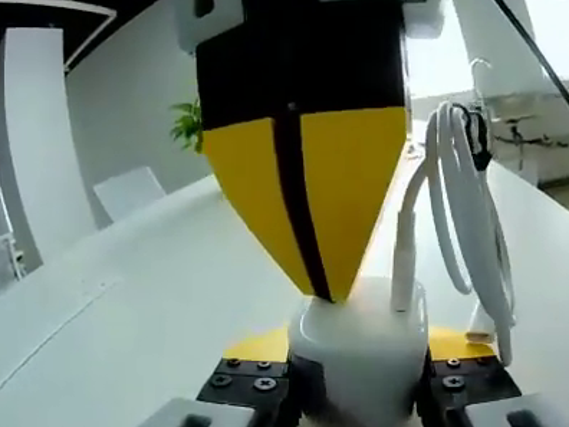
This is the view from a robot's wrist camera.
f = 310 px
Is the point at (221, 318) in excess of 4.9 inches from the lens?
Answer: yep
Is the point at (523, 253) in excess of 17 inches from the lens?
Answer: nope
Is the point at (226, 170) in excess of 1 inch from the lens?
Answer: yep
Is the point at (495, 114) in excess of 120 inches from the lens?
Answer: nope
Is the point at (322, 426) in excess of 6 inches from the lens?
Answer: nope
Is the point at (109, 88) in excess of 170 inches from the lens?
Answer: nope
